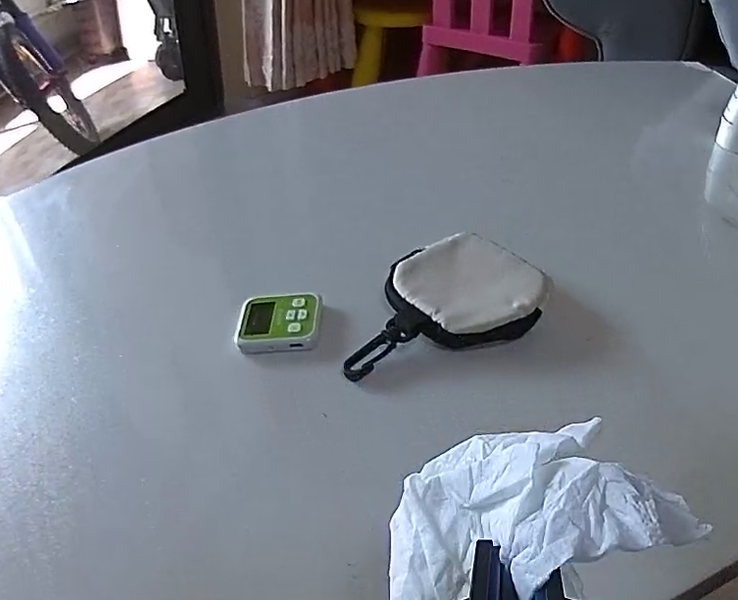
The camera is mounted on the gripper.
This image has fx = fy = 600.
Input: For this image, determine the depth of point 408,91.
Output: The camera is separated from point 408,91 by 58.1 cm.
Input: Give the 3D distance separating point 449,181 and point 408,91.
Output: The 3D distance between point 449,181 and point 408,91 comes to 18.5 cm.
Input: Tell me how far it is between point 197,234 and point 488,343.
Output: The straight-line distance between point 197,234 and point 488,343 is 22.6 cm.
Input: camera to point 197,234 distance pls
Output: The camera's distance to point 197,234 comes out to 42.0 cm.
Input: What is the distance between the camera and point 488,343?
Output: The picture puts point 488,343 at a depth of 31.4 cm.
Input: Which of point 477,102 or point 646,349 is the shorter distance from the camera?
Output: Looking at point 477,102 and point 646,349, what sits nearer the lens is point 646,349.
